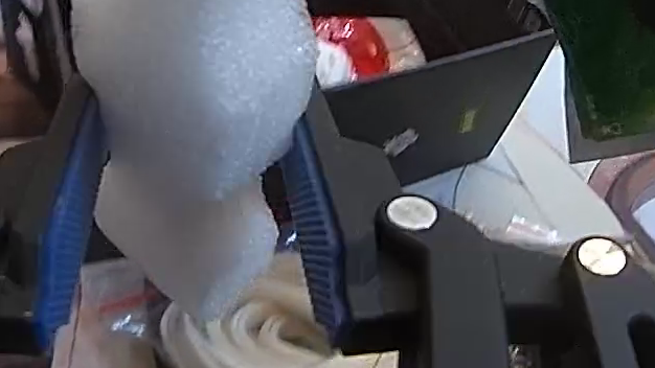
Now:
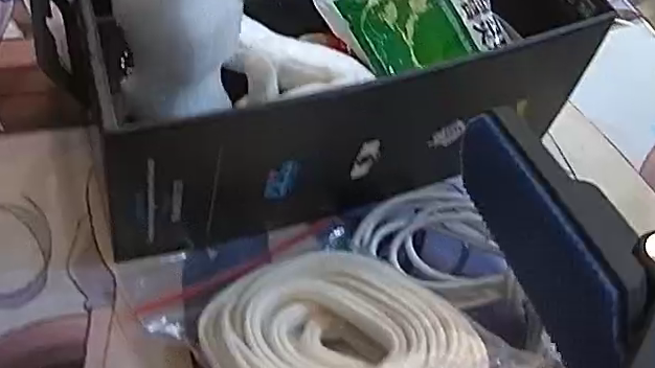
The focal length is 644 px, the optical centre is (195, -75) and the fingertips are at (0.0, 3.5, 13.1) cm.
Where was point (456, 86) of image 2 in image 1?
[406, 95]
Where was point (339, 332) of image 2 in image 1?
[296, 328]
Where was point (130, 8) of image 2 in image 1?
[97, 22]
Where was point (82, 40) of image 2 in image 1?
[50, 51]
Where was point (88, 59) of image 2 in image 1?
[57, 69]
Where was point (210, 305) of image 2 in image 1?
[172, 304]
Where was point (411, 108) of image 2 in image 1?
[364, 115]
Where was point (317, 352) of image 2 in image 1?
[275, 346]
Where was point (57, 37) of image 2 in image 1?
[26, 49]
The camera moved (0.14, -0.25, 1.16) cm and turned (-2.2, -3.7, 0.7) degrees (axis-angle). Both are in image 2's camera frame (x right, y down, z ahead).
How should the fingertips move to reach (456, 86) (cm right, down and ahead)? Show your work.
In image 1: (406, 95)
Lens distortion: too large to triangulate
Estimated depth ≈ 17.6 cm
Right of the camera ≈ 7.8 cm
Down from the camera ≈ 4.8 cm
From the fingertips = (right, down, depth) − fingertips = (7.8, 4.8, 17.6) − (0.0, 3.5, 13.1) = (7.8, 1.3, 4.5) cm
Would the fingertips close on that exact spot? no
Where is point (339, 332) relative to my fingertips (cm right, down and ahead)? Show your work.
In image 1: (296, 328)
Lens distortion: too large to triangulate
Estimated depth ≈ 14.8 cm
Right of the camera ≈ 4.0 cm
Down from the camera ≈ 11.2 cm
From the fingertips = (right, down, depth) − fingertips = (4.0, 11.2, 14.8) − (0.0, 3.5, 13.1) = (4.0, 7.7, 1.7) cm
Would the fingertips close on that exact spot? no
